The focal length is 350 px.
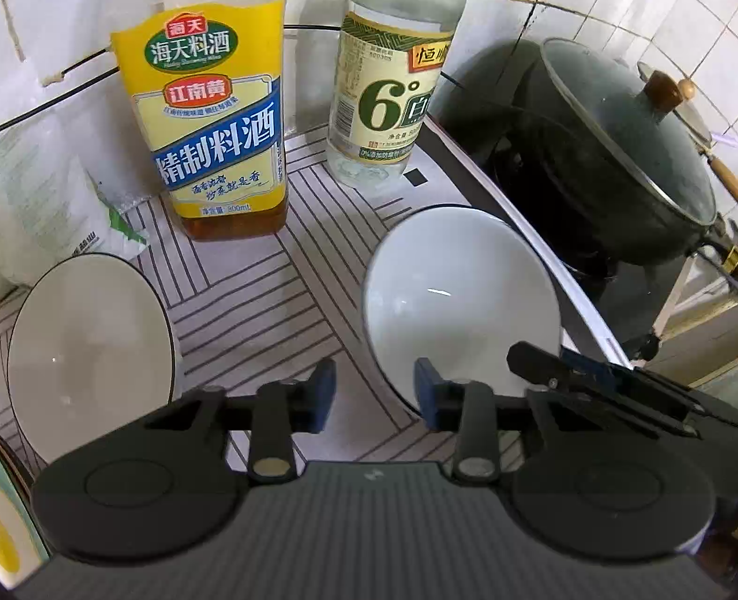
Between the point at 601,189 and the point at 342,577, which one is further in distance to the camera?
the point at 601,189

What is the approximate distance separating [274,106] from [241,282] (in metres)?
0.118

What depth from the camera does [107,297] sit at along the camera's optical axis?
0.156 meters

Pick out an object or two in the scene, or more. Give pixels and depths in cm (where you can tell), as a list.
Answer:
- vinegar bottle (391, 89): 17.3 cm
- lidded black wok (616, 150): 19.6 cm
- dark bar (597, 384)
- white bag (45, 202)
- yellow-labelled cooking wine bottle (213, 117): 13.0 cm

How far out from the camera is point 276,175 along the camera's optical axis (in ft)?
0.603

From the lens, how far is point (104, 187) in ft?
0.620

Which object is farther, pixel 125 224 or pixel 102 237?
pixel 125 224

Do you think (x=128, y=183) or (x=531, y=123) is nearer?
(x=128, y=183)

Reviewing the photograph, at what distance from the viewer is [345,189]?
26.2 cm

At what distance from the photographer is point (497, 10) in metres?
0.246

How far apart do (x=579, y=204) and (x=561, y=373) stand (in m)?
0.189

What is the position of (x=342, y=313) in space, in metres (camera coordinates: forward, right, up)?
(0.224, -0.017, -0.009)

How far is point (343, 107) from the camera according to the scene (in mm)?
197

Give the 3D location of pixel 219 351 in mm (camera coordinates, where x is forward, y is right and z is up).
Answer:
(200, -92, -32)

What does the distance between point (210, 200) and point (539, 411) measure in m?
0.192

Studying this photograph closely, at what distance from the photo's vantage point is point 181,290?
0.687ft

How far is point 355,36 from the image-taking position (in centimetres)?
14.7

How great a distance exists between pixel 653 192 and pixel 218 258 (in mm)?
329
